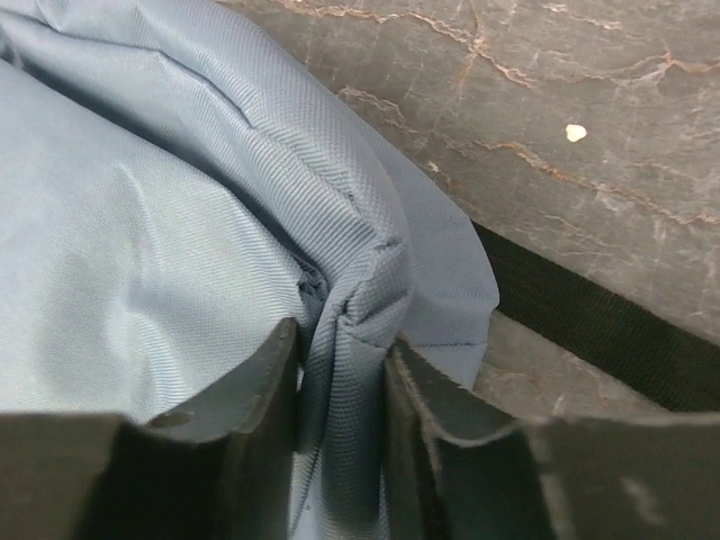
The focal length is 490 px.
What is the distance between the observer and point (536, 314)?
18.2 centimetres

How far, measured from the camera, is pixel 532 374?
0.593 ft

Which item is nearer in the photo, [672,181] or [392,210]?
[392,210]

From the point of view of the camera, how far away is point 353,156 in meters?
0.130

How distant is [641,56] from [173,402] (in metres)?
0.210

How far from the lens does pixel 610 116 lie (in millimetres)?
177

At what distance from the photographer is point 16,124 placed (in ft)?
0.709

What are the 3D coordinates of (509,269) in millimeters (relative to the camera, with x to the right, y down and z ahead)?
(57, 0, 188)

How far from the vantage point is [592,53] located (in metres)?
0.182

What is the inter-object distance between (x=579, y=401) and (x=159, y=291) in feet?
0.522

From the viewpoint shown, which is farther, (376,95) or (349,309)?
(376,95)

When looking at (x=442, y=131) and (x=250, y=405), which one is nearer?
(x=250, y=405)

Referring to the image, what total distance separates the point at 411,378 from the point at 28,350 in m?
0.181

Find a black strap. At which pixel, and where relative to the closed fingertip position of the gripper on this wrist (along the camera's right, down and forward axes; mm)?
(633, 338), offset (99, 6, 17)

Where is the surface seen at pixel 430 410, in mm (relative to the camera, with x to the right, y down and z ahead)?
(11, 23, 79)

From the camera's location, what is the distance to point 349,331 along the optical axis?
0.369ft

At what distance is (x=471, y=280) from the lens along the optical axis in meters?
0.174

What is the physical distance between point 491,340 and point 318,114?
10.7 cm
